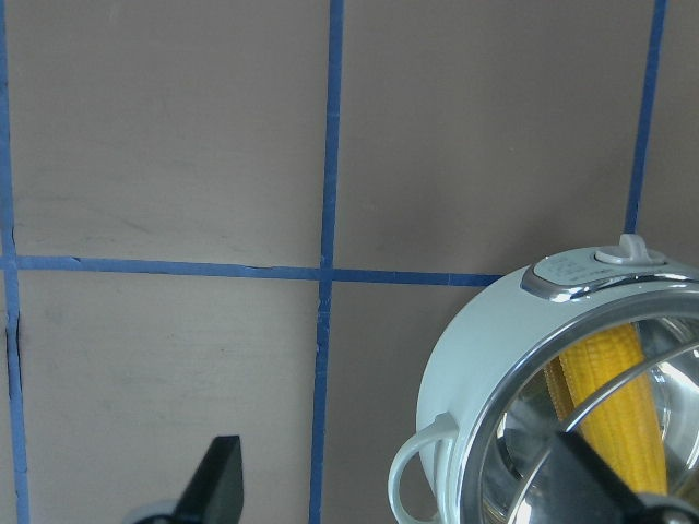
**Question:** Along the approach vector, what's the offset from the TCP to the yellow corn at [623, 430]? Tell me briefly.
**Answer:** Something like 160 millimeters.

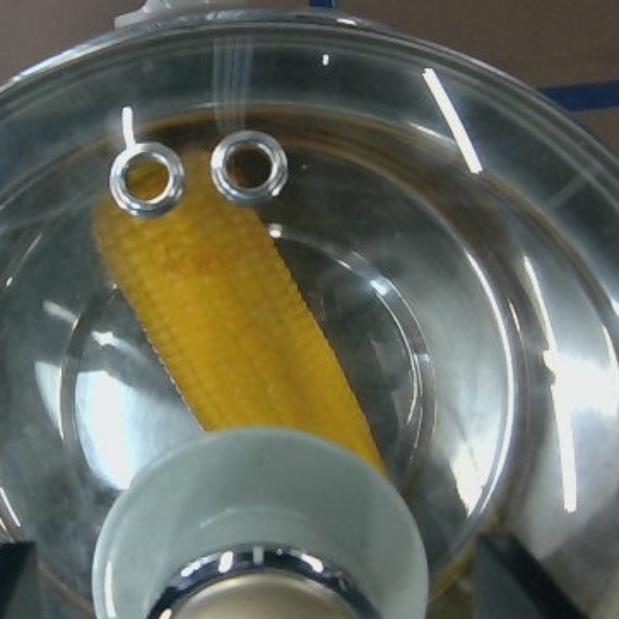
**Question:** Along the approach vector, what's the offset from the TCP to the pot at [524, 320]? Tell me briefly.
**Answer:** Something like 100 millimeters.

